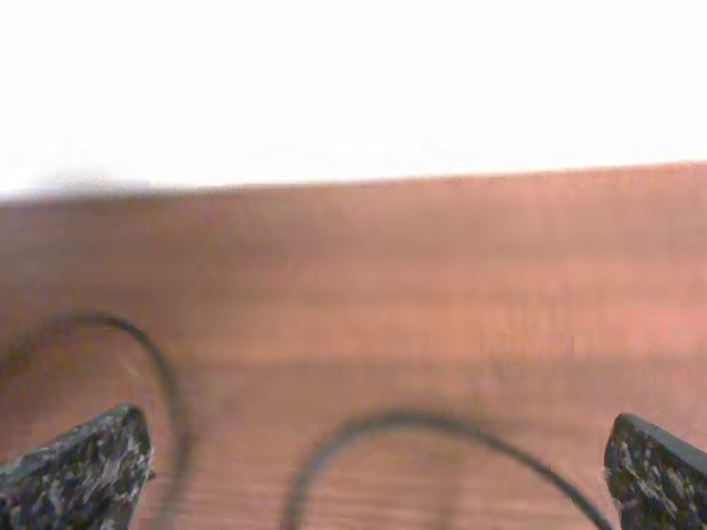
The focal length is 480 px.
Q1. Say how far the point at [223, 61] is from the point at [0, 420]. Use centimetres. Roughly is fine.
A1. approx 29 centimetres

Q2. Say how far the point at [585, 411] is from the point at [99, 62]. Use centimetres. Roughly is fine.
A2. approx 36 centimetres

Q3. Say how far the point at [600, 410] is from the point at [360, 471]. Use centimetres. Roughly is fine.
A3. approx 14 centimetres

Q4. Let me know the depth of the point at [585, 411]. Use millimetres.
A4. Approximately 267 millimetres.

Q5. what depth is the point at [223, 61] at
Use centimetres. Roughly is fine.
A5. 29 centimetres from the camera.

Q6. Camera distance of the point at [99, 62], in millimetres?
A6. The camera is 300 millimetres from the point at [99, 62].

